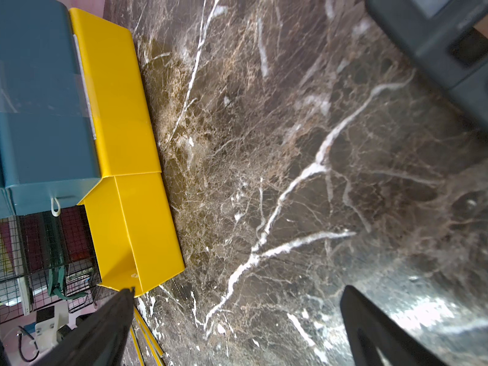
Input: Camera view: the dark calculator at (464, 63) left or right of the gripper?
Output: right
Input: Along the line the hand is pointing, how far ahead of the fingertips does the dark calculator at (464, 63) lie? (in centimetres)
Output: 2.8 cm
